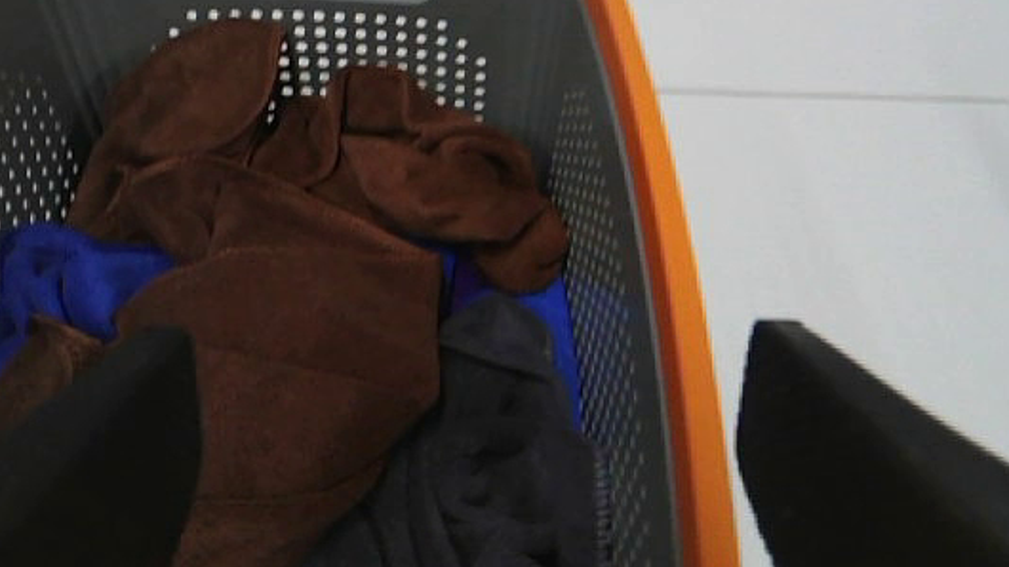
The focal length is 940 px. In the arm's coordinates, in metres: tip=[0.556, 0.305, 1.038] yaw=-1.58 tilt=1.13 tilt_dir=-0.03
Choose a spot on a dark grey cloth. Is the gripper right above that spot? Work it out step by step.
Dark grey cloth: pixel (473, 493)
Spot straight below the gripper: below the picture
Offset right in the picture ~ 0.014 m
Offset up in the picture ~ 0.079 m
Picture right, in the arm's axes = (cos(yaw), sin(yaw)) = (cos(-1.58), sin(-1.58)) = (-0.009, -1.000)
Picture up, in the arm's axes = (-sin(yaw), cos(yaw)) = (1.000, -0.009)
Move = offset right * picture right + offset up * picture up = 0.014 * (-0.009, -1.000) + 0.079 * (1.000, -0.009) = (0.079, -0.015) m
Goal = tip + move = (0.556, 0.305) + (0.079, -0.015) = (0.635, 0.290) m
Distance to move = sqrt(0.079**2 + (-0.015)**2) = 0.080 m
Lined up (within 0.02 m)? 0.080 >= 0.02, so no
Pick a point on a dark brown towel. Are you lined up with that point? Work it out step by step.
Dark brown towel: pixel (309, 271)
Spot straight below the gripper: below the picture
Offset right in the picture ~ -0.049 m
Offset up in the picture ~ 0.158 m
Picture right, in the arm's axes = (cos(yaw), sin(yaw)) = (cos(-1.58), sin(-1.58)) = (-0.009, -1.000)
Picture up, in the arm's axes = (-sin(yaw), cos(yaw)) = (1.000, -0.009)
Move = offset right * picture right + offset up * picture up = -0.049 * (-0.009, -1.000) + 0.158 * (1.000, -0.009) = (0.158, 0.048) m
Goal = tip + move = (0.556, 0.305) + (0.158, 0.048) = (0.714, 0.353) m
Distance to move = sqrt(0.158**2 + 0.048**2) = 0.165 m
Lined up (within 0.02 m)? 0.165 >= 0.02, so no
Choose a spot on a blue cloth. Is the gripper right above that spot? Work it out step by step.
Blue cloth: pixel (59, 271)
Spot straight below the gripper: below the picture
Offset right in the picture ~ -0.150 m
Offset up in the picture ~ 0.166 m
Picture right, in the arm's axes = (cos(yaw), sin(yaw)) = (cos(-1.58), sin(-1.58)) = (-0.009, -1.000)
Picture up, in the arm's axes = (-sin(yaw), cos(yaw)) = (1.000, -0.009)
Move = offset right * picture right + offset up * picture up = -0.150 * (-0.009, -1.000) + 0.166 * (1.000, -0.009) = (0.167, 0.149) m
Goal = tip + move = (0.556, 0.305) + (0.167, 0.149) = (0.723, 0.454) m
Distance to move = sqrt(0.167**2 + 0.149**2) = 0.224 m
Lined up (within 0.02 m)? 0.224 >= 0.02, so no
